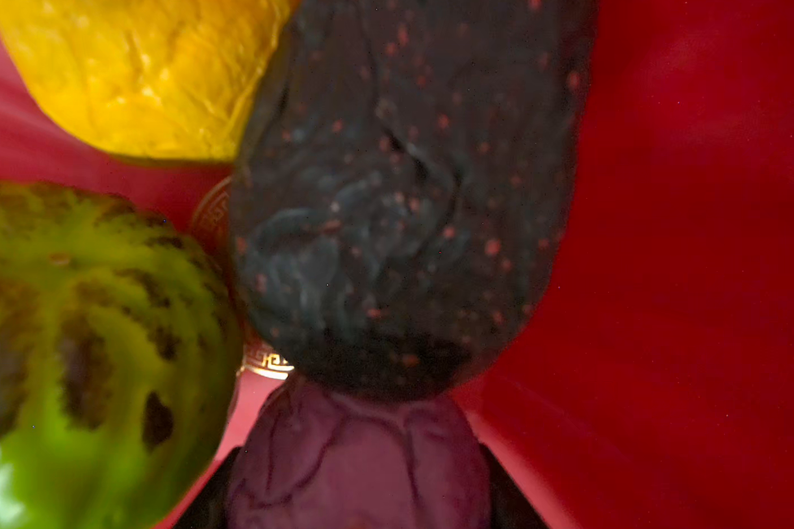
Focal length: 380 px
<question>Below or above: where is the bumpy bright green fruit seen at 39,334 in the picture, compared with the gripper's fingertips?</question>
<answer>In the picture, the bumpy bright green fruit seen at 39,334 is above the gripper's fingertips.</answer>
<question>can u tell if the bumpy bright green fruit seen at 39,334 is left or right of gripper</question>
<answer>Should be left.</answer>
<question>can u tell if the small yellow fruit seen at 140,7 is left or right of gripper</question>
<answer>Should be left.</answer>
